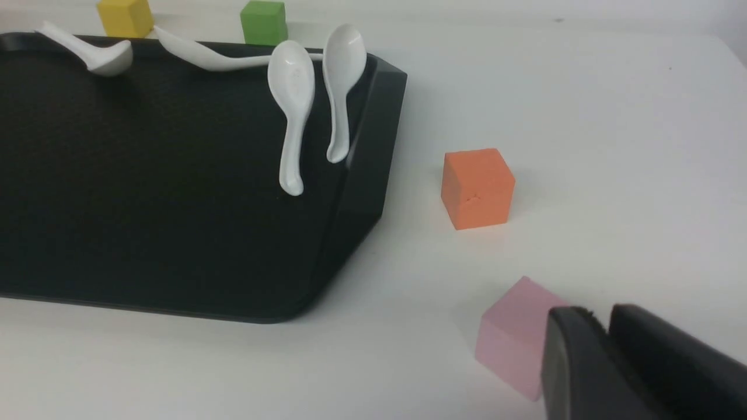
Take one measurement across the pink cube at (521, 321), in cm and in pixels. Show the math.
Real size: about 5.0 cm
Edge pixels: (504, 379), (533, 282)
Size in the image = sqrt((533 - 504)^2 + (379 - 282)^2) = 101 px
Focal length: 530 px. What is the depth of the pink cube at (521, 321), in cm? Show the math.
Distance = focal length * real size / size in the image = 530 * 5.0 / 101 = 26.2 cm
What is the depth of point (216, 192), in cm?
35.6
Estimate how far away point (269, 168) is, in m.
0.377
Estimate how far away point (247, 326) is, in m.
0.290
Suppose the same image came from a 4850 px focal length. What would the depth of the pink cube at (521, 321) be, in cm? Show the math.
Distance = focal length * real size / size in the image = 4850 * 5.0 / 101 = 240.1 cm
